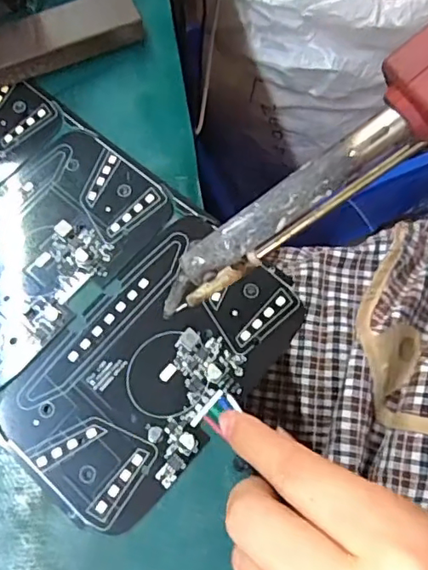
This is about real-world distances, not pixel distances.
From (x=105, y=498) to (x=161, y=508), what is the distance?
0.075 feet

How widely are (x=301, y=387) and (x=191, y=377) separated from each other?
147 millimetres

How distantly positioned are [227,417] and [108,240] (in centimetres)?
10.0

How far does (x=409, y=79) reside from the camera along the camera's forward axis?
0.158m

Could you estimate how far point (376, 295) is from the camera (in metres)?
0.365

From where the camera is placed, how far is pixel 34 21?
11.31 inches

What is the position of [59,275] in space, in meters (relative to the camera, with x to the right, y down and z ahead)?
(-0.073, -0.005, 0.251)

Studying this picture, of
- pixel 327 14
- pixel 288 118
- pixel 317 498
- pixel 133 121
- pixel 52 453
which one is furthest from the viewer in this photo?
pixel 288 118

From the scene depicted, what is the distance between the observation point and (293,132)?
2.651 ft

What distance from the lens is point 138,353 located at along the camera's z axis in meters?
0.240

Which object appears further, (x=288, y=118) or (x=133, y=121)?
(x=288, y=118)

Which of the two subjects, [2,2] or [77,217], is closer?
[77,217]

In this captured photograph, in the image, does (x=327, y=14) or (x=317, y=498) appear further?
(x=327, y=14)

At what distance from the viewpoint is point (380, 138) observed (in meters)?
0.168

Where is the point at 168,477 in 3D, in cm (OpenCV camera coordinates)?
(-1.9, 7.8, 22.6)

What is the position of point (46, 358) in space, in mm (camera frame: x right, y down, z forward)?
(-74, 32, 237)

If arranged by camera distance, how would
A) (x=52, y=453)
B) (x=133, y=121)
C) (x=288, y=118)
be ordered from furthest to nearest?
(x=288, y=118), (x=133, y=121), (x=52, y=453)

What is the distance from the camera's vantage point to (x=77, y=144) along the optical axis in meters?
0.276

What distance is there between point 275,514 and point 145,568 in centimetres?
6.9

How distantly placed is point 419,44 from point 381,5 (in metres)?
0.588

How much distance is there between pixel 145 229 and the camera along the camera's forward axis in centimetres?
26.0

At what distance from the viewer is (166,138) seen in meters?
0.280

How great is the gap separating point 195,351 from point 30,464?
83mm
